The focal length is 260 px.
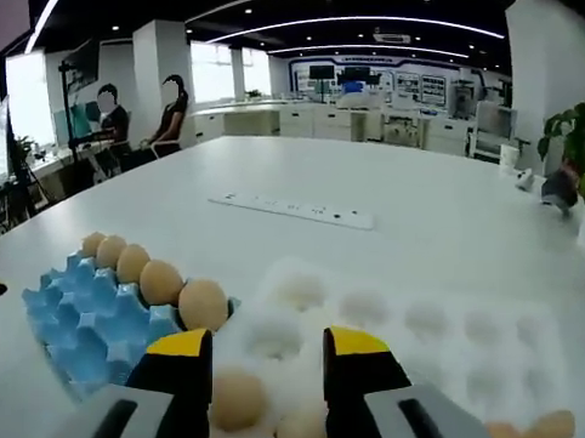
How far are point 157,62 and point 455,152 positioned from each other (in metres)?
4.322

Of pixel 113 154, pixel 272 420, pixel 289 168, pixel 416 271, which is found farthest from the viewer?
pixel 113 154

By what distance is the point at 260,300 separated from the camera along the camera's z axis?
0.196m

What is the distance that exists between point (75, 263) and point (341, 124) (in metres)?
2.540

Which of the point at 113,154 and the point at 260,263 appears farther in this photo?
the point at 113,154

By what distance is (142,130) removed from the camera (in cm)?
382.7

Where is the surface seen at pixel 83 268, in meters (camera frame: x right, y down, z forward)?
(-0.233, 0.059, 0.213)

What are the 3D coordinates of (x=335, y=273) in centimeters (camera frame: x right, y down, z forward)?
(3.9, 4.9, 22.5)

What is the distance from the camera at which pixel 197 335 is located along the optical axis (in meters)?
0.094

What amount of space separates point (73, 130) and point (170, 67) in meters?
3.000

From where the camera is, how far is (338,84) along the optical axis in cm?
500.8

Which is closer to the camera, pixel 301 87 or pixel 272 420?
pixel 272 420

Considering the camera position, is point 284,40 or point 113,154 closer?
point 113,154

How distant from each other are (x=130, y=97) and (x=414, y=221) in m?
5.325

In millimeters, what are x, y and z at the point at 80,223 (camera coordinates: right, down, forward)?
(-421, 14, 383)

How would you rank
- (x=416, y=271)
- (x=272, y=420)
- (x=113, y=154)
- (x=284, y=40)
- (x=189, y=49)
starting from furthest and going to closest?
1. (x=284, y=40)
2. (x=189, y=49)
3. (x=113, y=154)
4. (x=416, y=271)
5. (x=272, y=420)

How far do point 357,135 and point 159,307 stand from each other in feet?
9.311

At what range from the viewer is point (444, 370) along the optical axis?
0.414ft

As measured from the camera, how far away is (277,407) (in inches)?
4.61

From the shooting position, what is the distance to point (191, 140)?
3.772 m

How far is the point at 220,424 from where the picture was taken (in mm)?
102

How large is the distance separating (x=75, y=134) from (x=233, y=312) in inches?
74.62

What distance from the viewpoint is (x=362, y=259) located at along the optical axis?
0.295 meters
